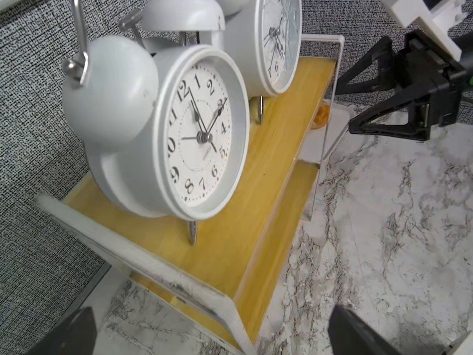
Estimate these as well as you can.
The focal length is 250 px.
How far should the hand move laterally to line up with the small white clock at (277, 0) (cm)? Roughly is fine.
right by 6 centimeters

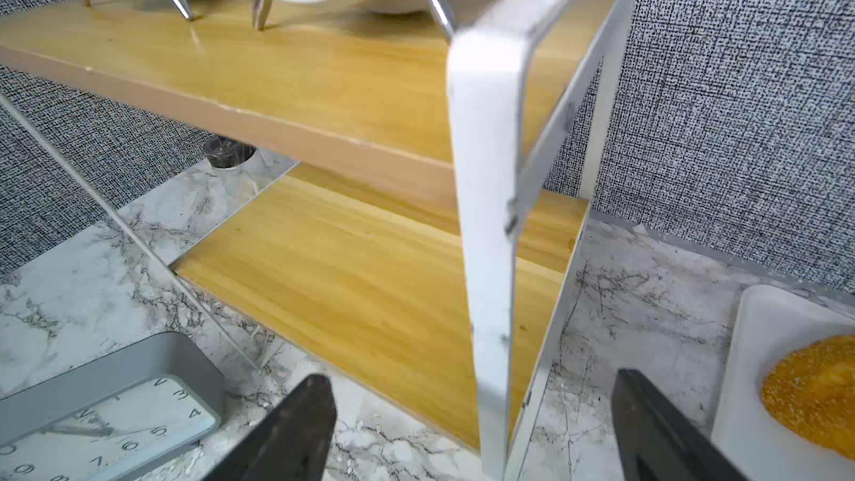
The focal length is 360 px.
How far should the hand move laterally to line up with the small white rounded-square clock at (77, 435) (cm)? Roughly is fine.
left by 32 centimeters

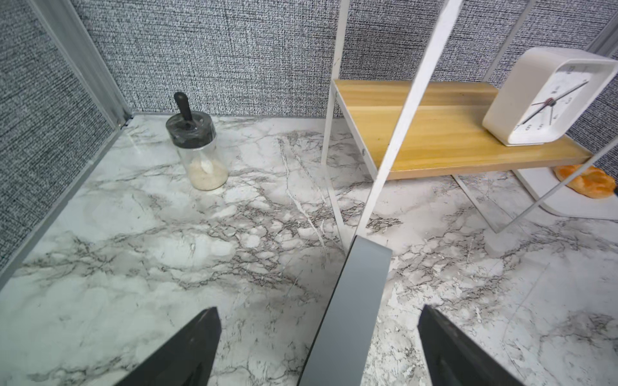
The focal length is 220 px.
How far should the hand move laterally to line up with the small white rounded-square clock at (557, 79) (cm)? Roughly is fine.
right by 24 centimeters

